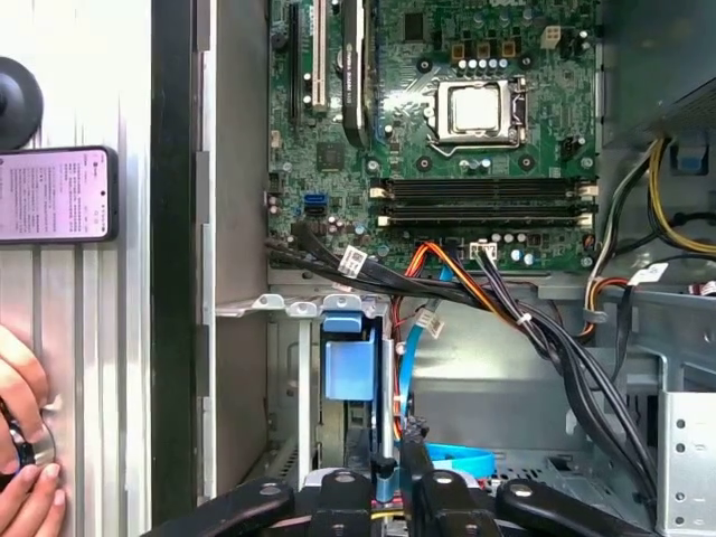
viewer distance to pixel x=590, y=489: 30.6 cm.
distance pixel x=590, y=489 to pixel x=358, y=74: 32.0 cm.
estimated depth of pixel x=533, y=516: 9.9 cm.
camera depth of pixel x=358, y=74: 27.1 cm.
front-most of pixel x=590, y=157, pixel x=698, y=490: Pixel x=698, y=490.
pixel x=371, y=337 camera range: 20.5 cm.
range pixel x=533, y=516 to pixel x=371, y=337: 11.4 cm.
